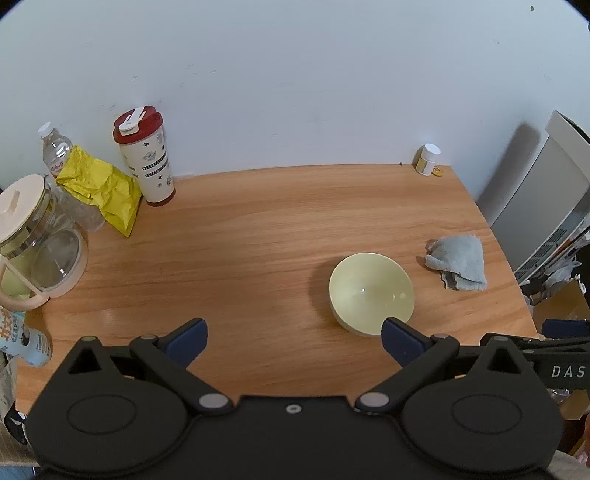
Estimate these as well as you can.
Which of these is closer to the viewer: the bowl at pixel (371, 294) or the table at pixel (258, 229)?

bowl

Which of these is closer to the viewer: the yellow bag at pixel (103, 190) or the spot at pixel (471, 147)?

yellow bag at pixel (103, 190)

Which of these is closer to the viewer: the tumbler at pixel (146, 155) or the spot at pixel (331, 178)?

tumbler at pixel (146, 155)

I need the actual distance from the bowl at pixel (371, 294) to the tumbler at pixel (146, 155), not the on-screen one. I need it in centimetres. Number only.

40

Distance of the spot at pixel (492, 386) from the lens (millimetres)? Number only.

53

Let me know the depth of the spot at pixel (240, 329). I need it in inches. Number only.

14

